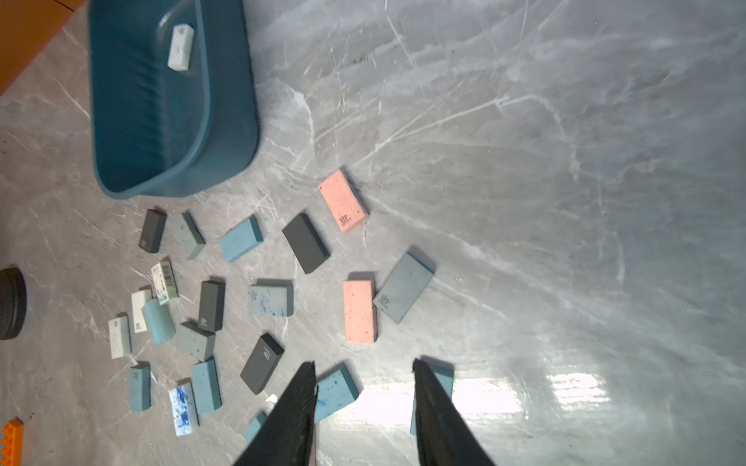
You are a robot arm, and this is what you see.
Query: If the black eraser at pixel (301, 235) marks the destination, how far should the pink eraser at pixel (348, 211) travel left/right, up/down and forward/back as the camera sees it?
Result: 4.2 cm to the left / 1.9 cm down / 1.6 cm forward
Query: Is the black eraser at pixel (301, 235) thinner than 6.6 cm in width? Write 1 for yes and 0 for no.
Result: 1
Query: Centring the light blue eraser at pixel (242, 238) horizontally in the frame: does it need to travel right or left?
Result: right
